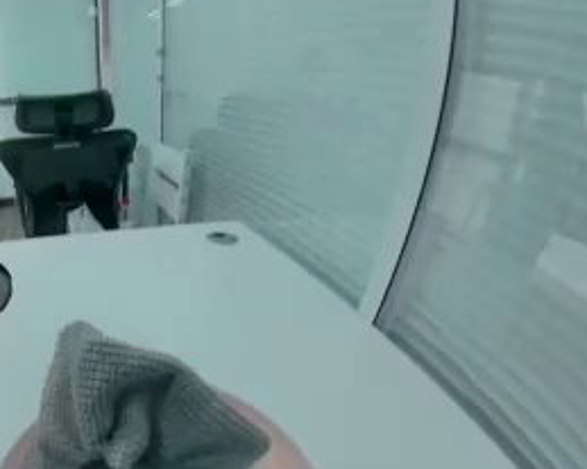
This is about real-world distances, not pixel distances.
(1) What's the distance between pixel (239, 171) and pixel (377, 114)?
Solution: I'd say 40.5 centimetres.
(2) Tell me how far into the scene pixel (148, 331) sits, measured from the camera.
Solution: Its depth is about 38.6 centimetres.
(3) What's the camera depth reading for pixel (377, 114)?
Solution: Maybe 51.6 centimetres.
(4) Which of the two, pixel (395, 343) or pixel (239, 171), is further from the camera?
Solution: Pixel (239, 171) sits farther back.
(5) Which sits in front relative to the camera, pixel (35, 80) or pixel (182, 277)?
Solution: Pixel (182, 277), I think.
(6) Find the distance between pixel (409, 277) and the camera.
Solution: I'd estimate 49.1 centimetres.
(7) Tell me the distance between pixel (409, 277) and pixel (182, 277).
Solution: About 32.6 centimetres, straight-line.
